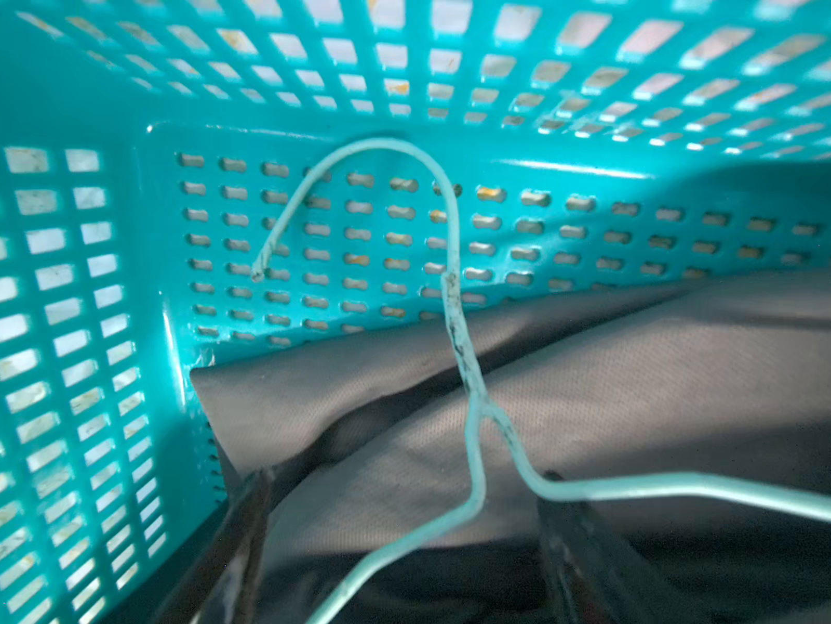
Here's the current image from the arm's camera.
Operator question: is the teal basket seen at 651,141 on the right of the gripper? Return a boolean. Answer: true
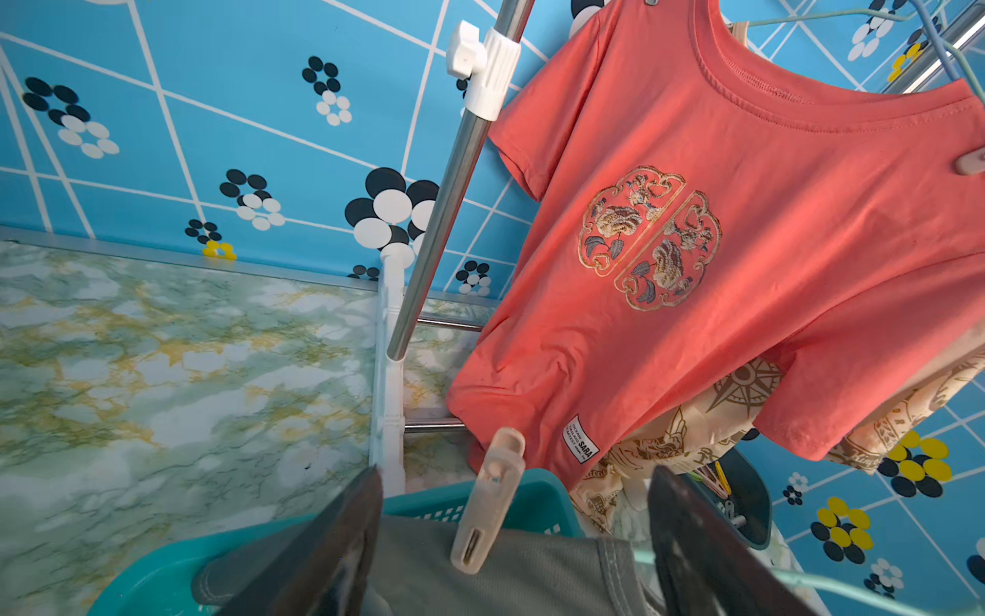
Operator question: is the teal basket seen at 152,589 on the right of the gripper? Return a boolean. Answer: false
